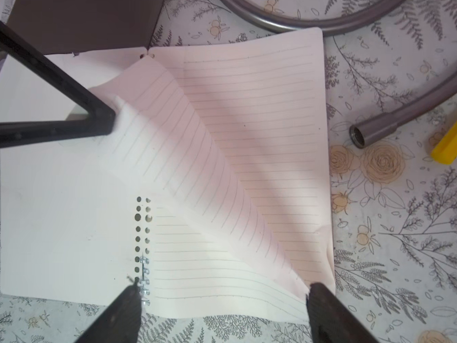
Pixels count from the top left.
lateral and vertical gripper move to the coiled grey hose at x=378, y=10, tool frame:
14cm right, 12cm up.
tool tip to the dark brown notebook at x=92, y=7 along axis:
25cm.
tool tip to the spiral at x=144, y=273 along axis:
11cm.
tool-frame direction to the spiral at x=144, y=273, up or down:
Down.
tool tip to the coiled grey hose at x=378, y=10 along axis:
19cm.
